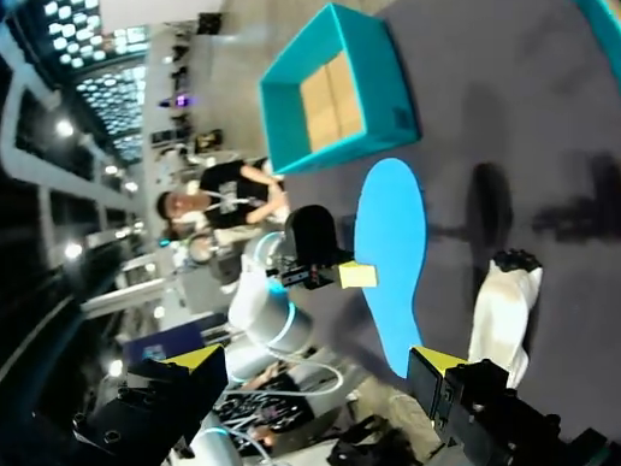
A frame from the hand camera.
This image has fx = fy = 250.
Q: Depth reading at the surface at 149,192 in feet?
A: 18.4 feet
Q: I need to know: is the surface at 228,264 nearer the camera than the surface at 497,175 is? Answer yes or no.
A: No
Q: How far do you reckon the surface at 222,151 is from the surface at 149,192 in feet?
A: 10.0 feet
Q: which is nearer, the surface at 194,347 or the surface at 125,200
A: The surface at 194,347
Q: How much distance separates the camera from the surface at 222,151 in feet?
A: 13.3 feet
Q: Need depth of the surface at 503,226 from the camera. Use feet.
A: 1.1 feet
Q: Say how far the surface at 194,347 is from the surface at 497,175. Use feet.
A: 6.4 feet
